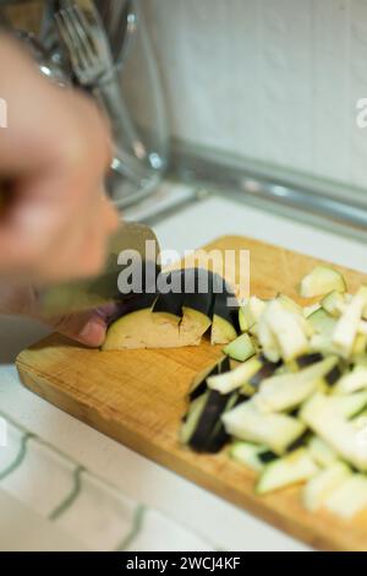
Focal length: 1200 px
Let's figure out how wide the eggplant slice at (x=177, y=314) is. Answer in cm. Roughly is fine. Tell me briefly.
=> The eggplant slice at (x=177, y=314): about 5 centimetres.
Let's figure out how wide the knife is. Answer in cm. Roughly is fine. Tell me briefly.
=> The knife: about 4 centimetres.
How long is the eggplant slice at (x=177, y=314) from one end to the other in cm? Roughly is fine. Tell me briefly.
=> Roughly 9 centimetres.
